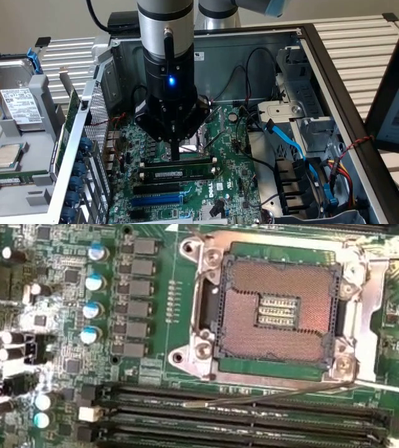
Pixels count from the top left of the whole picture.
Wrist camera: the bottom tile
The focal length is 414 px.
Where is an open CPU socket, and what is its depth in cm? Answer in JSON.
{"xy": [279, 306], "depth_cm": 20.8}
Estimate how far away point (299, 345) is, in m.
0.207
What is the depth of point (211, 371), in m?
0.210
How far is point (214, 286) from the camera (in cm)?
20.8
